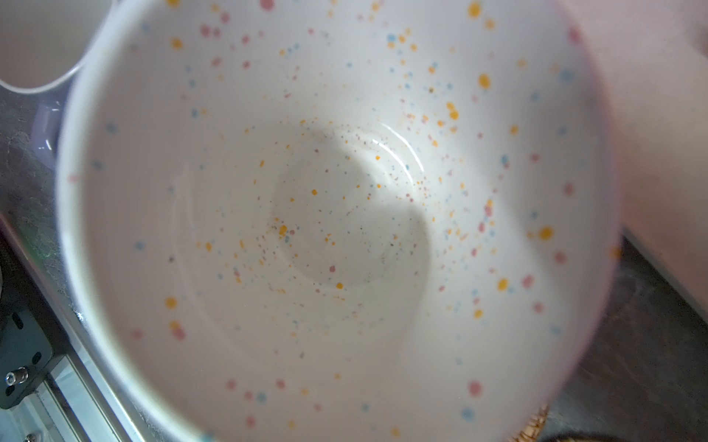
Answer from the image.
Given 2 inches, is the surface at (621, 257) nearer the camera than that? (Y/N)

N

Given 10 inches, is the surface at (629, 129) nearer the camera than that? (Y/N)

Y

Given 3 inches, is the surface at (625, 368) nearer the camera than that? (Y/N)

N

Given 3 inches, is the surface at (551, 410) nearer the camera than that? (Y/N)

N

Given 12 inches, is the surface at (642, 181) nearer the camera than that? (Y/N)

Y

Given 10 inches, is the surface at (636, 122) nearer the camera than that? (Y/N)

Y

